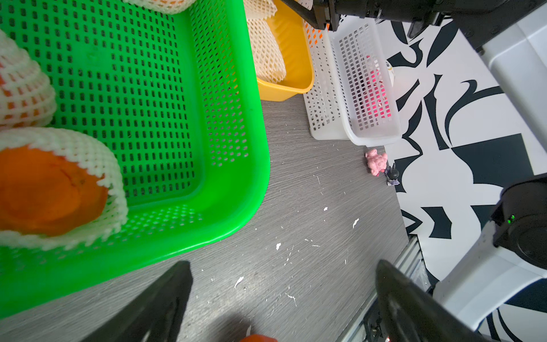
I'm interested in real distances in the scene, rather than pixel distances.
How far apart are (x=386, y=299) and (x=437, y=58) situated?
0.74 m

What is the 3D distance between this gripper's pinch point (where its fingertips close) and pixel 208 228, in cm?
7.7

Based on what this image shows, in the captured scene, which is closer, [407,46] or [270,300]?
[270,300]

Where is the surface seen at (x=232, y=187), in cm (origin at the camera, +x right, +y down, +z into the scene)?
(-4.8, 2.2, 19.9)

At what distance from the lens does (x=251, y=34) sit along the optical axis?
300 millimetres

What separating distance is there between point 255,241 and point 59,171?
0.702 feet

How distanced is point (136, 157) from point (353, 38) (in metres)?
0.56

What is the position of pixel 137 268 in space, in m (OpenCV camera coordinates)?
(-0.087, 0.060, 0.118)

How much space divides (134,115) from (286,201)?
0.779ft

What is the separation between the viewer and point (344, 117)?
30.3 cm

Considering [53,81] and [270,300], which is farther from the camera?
[270,300]

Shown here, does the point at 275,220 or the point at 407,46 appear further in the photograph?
the point at 407,46

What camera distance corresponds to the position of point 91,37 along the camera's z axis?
0.642 ft

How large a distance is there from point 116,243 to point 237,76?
0.17 meters

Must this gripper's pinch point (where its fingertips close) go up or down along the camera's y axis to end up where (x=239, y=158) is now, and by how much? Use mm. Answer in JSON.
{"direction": "up", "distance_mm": 56}

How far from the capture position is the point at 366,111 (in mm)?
516

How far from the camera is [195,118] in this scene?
248 millimetres

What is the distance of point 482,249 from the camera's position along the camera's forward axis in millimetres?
277

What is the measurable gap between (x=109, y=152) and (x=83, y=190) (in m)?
0.03

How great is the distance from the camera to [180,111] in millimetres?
239

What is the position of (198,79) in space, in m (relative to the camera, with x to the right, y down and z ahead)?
(-0.104, -0.105, 0.250)

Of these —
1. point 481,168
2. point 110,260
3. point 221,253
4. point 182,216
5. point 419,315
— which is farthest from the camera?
point 481,168

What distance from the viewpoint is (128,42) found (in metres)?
0.22

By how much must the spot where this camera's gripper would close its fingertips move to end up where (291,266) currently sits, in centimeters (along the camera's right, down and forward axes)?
(2.1, 10.4, 21.5)

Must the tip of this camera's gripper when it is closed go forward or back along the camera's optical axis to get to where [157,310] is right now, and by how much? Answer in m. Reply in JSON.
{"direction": "back", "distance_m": 0.023}

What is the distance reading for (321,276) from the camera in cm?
34.8

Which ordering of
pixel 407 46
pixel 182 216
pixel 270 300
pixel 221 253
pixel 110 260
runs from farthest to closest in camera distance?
pixel 407 46
pixel 270 300
pixel 221 253
pixel 182 216
pixel 110 260
